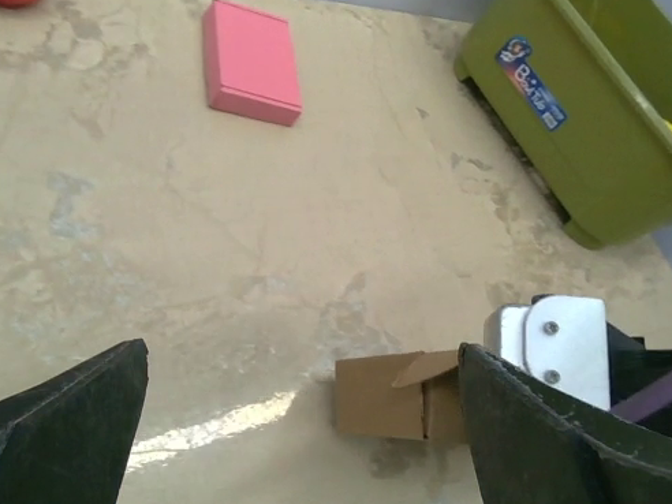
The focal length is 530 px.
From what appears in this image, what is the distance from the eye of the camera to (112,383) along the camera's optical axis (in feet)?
0.399

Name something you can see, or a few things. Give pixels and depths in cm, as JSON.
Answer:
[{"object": "green bin", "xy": [594, 138], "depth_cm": 60.0}, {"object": "box", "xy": [383, 399], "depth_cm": 33.4}, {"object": "pink flat block", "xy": [250, 59], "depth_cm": 50.7}]

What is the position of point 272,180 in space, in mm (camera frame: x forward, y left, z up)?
(483, 57, 64)

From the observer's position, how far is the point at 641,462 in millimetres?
70

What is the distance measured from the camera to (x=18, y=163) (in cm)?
37.6

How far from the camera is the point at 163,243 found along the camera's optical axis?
1.315 ft

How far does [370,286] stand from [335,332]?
6.4 centimetres

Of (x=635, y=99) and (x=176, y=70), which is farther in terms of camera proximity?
(x=635, y=99)

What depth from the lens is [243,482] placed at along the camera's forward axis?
344 millimetres

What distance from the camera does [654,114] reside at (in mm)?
546

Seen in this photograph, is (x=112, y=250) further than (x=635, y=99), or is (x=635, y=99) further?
(x=635, y=99)

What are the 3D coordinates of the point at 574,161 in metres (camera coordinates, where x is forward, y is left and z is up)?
(0.627, -0.279, 0.106)

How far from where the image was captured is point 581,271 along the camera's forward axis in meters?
0.647

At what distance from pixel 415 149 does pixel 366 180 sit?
9.8 centimetres

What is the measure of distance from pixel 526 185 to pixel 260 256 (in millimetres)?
399

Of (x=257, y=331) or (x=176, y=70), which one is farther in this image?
(x=176, y=70)

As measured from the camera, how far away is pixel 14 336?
0.322m

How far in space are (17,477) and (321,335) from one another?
0.349 meters
